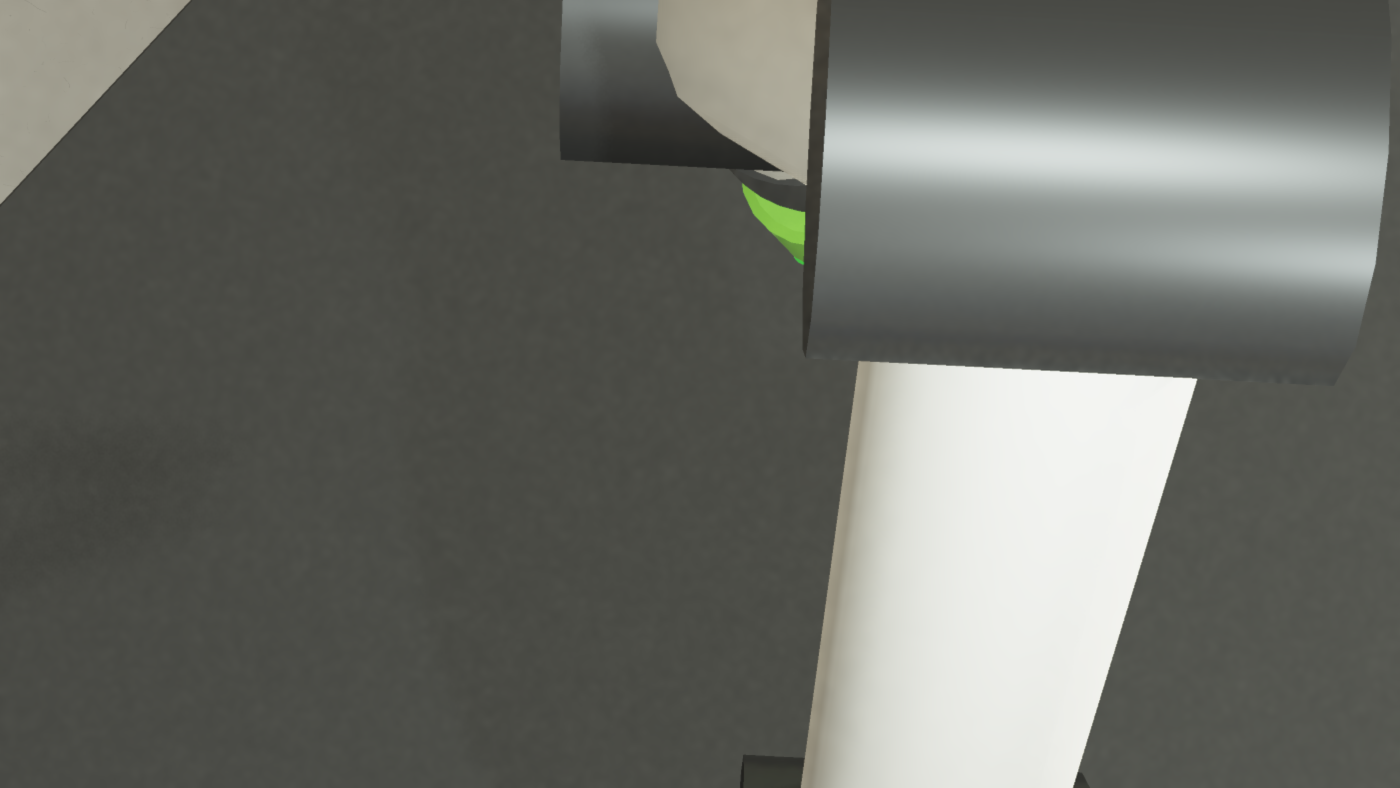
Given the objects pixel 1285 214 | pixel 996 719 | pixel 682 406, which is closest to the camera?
pixel 1285 214

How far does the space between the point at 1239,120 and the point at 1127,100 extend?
2.0 cm

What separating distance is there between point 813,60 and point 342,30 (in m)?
0.752

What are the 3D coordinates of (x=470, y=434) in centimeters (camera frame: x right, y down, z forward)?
(-8.8, 1.5, 131.9)

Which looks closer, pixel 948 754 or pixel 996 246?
pixel 996 246

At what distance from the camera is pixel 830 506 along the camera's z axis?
51.44 inches

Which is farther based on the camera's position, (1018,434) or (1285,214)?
(1018,434)

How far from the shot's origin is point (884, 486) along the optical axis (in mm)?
742

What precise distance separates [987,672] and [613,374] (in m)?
0.566

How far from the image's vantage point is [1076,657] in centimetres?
78.7

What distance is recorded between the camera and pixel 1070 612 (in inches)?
30.07

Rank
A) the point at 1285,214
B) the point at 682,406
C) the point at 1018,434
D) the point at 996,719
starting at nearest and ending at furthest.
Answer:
1. the point at 1285,214
2. the point at 1018,434
3. the point at 996,719
4. the point at 682,406

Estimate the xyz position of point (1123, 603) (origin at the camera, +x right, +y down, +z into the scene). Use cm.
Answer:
(9.6, 4.8, 78.6)

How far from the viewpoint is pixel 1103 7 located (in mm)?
616

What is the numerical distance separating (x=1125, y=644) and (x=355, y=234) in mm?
345

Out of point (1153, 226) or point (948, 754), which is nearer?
point (1153, 226)

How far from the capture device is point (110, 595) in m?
1.275

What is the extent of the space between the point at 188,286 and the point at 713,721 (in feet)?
0.915

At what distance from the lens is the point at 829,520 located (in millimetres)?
1303

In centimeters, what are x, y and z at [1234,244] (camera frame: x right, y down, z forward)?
(9.6, -2.7, 61.8)

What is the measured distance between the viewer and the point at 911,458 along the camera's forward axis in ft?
2.358

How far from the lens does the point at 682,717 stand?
4.116 ft

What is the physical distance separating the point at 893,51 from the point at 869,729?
0.858 ft
